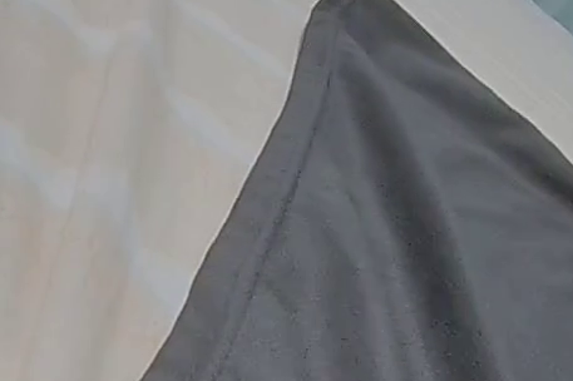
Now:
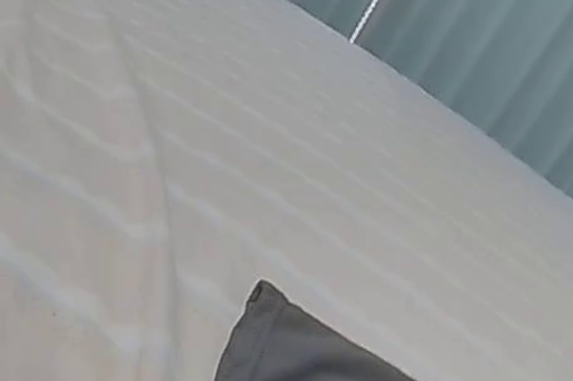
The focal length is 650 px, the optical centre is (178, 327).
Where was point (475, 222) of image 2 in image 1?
[512, 53]
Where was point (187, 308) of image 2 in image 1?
[180, 27]
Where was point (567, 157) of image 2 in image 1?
out of view
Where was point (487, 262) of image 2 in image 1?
[526, 87]
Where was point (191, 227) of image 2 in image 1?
out of view
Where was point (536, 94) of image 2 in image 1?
out of view
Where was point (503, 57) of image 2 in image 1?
out of view
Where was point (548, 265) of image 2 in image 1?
out of view
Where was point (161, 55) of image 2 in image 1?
out of view
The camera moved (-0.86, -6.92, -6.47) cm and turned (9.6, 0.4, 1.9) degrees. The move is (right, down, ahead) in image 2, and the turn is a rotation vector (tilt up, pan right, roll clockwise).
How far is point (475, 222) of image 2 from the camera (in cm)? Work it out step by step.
Same point in image 1: (512, 53)
Lens distortion: too large to triangulate
Depth ≈ 69.8 cm
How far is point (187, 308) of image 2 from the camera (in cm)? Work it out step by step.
Same point in image 1: (180, 27)
Lens distortion: too large to triangulate
Depth ≈ 33.1 cm
